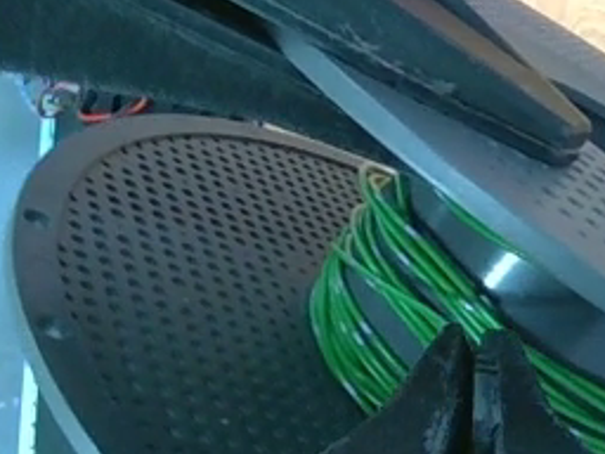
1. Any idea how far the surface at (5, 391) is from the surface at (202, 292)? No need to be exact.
Just about 16 inches.
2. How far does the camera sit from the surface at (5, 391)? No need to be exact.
Close to 22 inches.
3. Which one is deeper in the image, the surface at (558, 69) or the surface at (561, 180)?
I think the surface at (558, 69).
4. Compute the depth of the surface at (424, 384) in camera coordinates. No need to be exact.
5 inches.
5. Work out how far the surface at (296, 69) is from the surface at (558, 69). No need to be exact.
Just about 3 inches.
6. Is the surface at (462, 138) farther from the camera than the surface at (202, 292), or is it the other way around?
The surface at (202, 292) is farther.
